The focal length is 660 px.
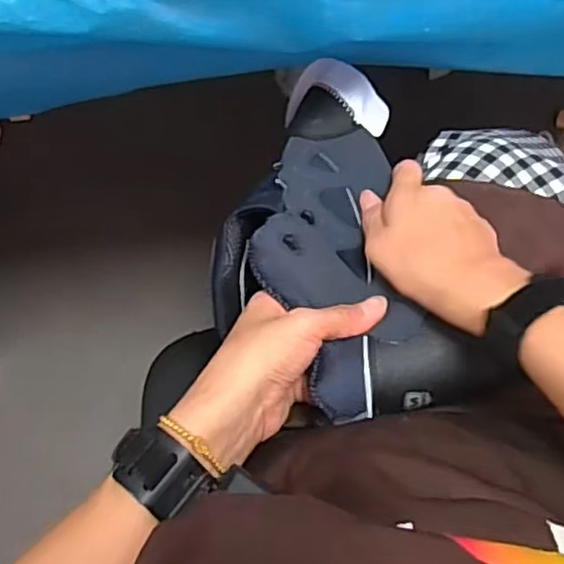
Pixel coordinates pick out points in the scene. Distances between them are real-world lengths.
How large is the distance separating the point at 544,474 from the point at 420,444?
0.062m

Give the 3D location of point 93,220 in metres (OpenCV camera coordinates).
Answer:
(-0.409, -0.137, 1.412)

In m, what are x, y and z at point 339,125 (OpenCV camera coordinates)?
(0.046, -0.126, 0.512)

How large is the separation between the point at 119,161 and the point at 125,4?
1.066m

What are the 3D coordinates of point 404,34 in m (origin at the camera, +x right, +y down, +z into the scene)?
(0.086, -0.174, 0.444)

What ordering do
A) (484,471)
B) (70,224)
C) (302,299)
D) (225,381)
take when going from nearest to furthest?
(484,471), (225,381), (302,299), (70,224)

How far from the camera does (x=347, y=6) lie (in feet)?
1.329

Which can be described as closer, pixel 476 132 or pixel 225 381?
pixel 225 381

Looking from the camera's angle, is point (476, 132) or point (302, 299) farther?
point (476, 132)

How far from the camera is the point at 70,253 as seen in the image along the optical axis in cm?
139.6

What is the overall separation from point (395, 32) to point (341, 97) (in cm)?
8.8

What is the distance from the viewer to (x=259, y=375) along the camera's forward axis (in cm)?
39.1

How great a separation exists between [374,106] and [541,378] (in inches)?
9.76

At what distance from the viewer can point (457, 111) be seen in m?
1.020

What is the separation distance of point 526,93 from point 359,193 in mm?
825

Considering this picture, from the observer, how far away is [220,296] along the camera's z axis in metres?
0.445

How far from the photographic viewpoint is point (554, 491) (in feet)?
1.101

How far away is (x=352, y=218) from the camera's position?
19.19 inches

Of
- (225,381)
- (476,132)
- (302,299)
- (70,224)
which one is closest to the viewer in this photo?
(225,381)

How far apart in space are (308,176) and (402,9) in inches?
5.67

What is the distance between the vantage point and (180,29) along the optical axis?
1.332 feet

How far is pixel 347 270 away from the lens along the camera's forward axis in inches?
17.71

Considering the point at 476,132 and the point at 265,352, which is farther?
the point at 476,132
